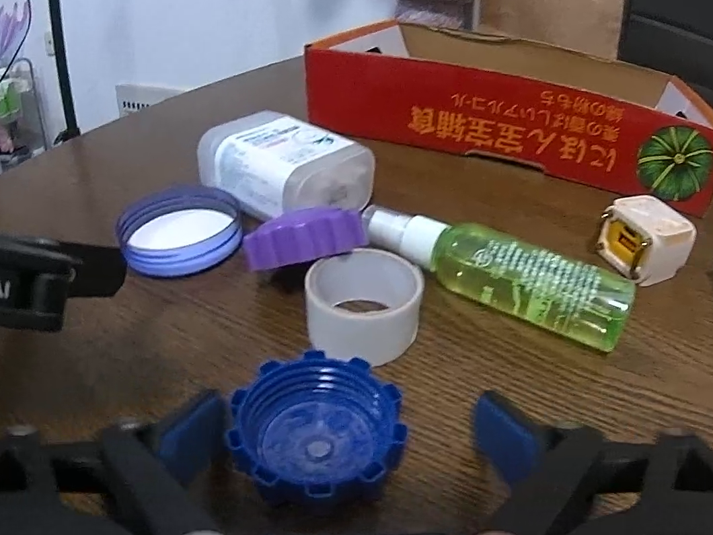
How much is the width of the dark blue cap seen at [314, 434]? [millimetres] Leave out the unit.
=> 51
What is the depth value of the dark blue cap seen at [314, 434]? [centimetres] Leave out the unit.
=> 14.4
